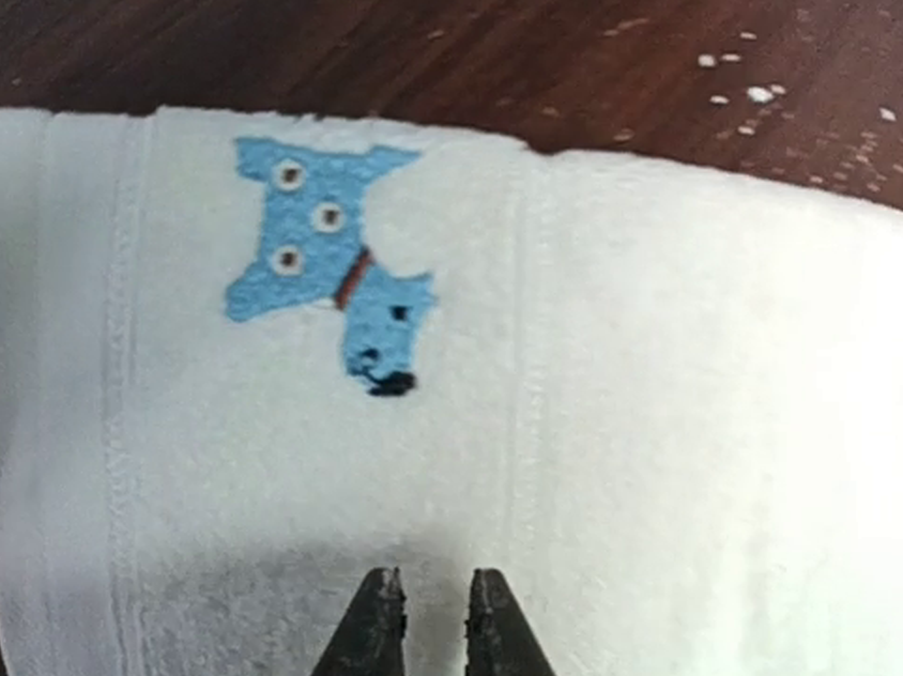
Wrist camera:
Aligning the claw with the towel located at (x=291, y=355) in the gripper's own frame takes 2.4 centimetres left and 3.2 centimetres up.
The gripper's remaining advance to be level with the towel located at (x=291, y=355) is 2.4 centimetres.
